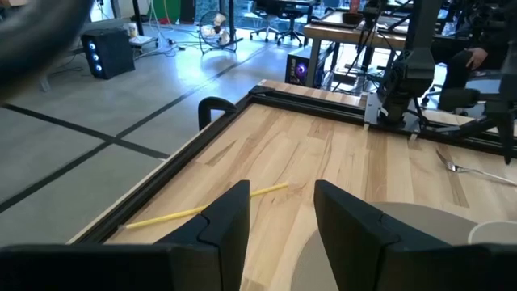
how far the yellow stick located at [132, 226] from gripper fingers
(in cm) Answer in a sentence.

Measured from the fingertips, the yellow stick located at [132, 226] is 34.3cm away.

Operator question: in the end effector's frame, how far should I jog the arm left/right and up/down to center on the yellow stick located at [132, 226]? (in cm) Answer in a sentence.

Aligning the claw with the yellow stick located at [132, 226] in the tool frame takes 19.6cm to the left and 17.9cm down.

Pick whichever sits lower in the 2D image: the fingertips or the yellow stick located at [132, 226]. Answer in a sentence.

In the 2D image, the yellow stick located at [132, 226] appears lower than the fingertips.

